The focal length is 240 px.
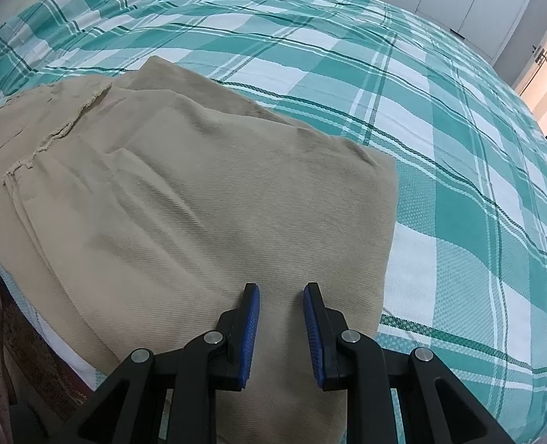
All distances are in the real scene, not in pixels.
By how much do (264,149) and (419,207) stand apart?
5.17 inches

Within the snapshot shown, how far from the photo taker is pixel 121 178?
0.474 ft

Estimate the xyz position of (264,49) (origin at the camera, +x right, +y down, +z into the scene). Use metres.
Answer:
(-0.015, -0.250, 0.287)

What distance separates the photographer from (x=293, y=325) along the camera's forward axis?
0.11 metres

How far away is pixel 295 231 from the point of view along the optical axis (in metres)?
0.14

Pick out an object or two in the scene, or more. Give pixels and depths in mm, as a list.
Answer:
- bed (452,124): 256 mm
- pants (182,210): 136 mm

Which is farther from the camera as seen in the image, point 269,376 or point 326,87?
point 326,87

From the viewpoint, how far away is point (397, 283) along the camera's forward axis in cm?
13.6

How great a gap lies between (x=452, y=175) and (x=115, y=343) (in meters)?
0.31

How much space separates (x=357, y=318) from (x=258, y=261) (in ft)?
0.20

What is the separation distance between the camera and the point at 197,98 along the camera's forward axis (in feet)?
0.64

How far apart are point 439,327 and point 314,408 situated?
96 millimetres

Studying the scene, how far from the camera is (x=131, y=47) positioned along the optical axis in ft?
0.96

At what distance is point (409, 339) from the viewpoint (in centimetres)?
11.5

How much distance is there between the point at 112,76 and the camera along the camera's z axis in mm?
244

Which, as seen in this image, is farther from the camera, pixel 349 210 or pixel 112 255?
pixel 349 210

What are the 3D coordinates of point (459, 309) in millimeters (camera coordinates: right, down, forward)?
(132, 62, 126)

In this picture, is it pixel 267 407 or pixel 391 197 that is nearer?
pixel 267 407
